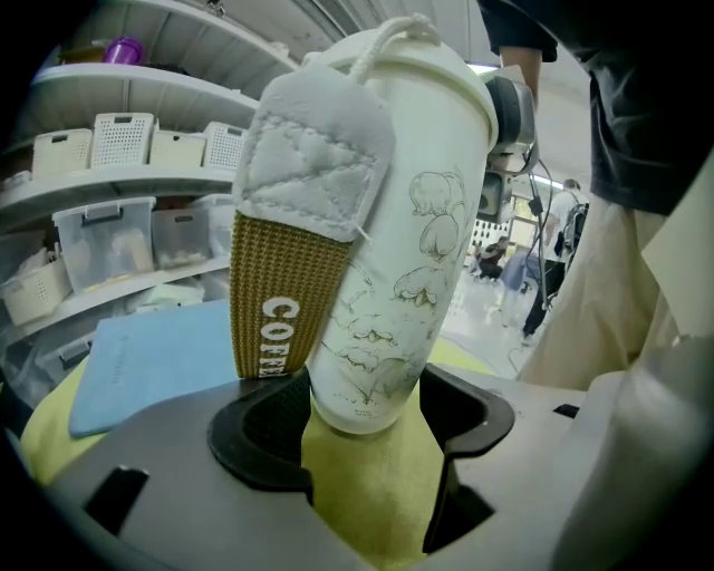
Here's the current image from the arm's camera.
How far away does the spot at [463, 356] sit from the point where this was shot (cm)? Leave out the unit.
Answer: 18.9
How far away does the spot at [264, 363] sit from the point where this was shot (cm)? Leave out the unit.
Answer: 6.1
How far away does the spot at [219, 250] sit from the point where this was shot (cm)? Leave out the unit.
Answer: 66.6
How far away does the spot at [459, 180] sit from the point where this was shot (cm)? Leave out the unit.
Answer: 4.0
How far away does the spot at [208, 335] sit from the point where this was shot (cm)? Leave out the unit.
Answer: 13.8
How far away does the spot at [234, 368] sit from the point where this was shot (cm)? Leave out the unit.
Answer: 11.8
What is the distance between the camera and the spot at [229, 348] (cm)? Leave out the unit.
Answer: 13.6
